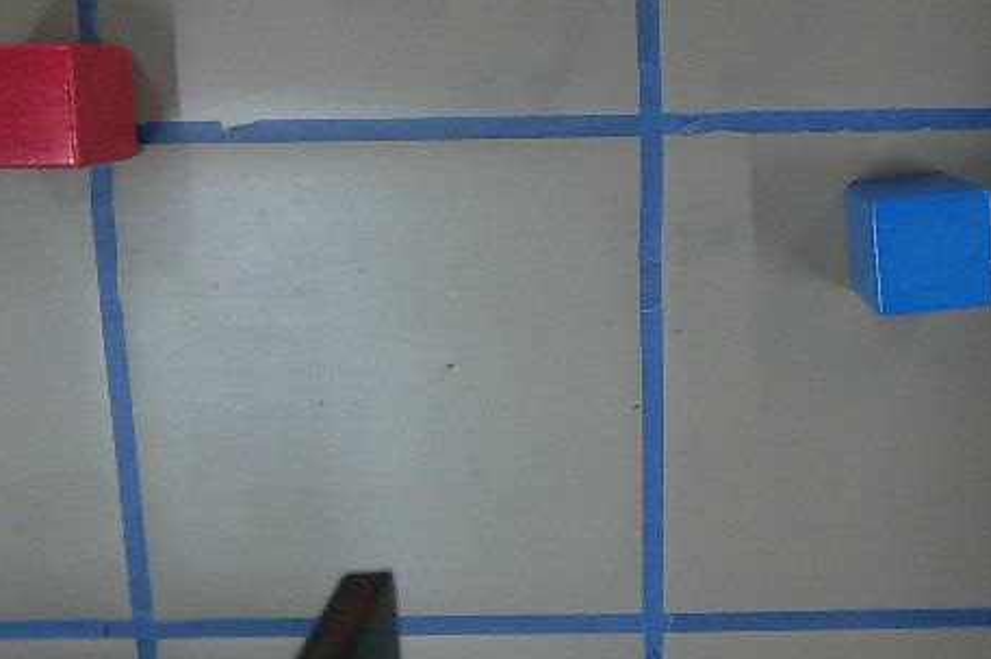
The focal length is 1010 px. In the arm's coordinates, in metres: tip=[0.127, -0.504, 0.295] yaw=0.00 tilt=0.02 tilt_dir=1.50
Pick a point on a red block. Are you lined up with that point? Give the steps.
Red block: at (33, 105)
Spot straight below the gripper: (650, 290)
Error right in the picture ≈ -0.241 m
Error up in the picture ≈ 0.088 m
Picture right, in the arm's axes = (cos(yaw), sin(yaw)) = (cos(0.00), sin(0.00)) = (1.000, 0.000)
Picture up, in the arm's axes = (-sin(yaw), cos(yaw)) = (0.000, 1.000)
Move = error right * picture right + error up * picture up = -0.241 * (1.000, 0.000) + 0.088 * (0.000, 1.000) = (-0.241, 0.088) m
Target = tip + move = (0.127, -0.504) + (-0.241, 0.088) = (-0.114, -0.416) m
Length of the move = sqrt((-0.241)^2 + 0.088^2) = 0.257 m
Lined up (within 0.02 m)? 0.257 >= 0.02, so no
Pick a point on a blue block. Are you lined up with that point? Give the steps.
Blue block: at (924, 256)
Spot straight below the gripper: (650, 290)
Error right in the picture ≈ 0.109 m
Error up in the picture ≈ 0.019 m
Picture right, in the arm's axes = (cos(yaw), sin(yaw)) = (cos(0.00), sin(0.00)) = (1.000, 0.000)
Picture up, in the arm's axes = (-sin(yaw), cos(yaw)) = (0.000, 1.000)
Move = error right * picture right + error up * picture up = 0.109 * (1.000, 0.000) + 0.019 * (0.000, 1.000) = (0.109, 0.019) m
Target = tip + move = (0.127, -0.504) + (0.109, 0.019) = (0.236, -0.485) m
Length of the move = sqrt(0.109^2 + 0.019^2) = 0.111 m
Lined up (within 0.02 m)? 0.111 >= 0.02, so no
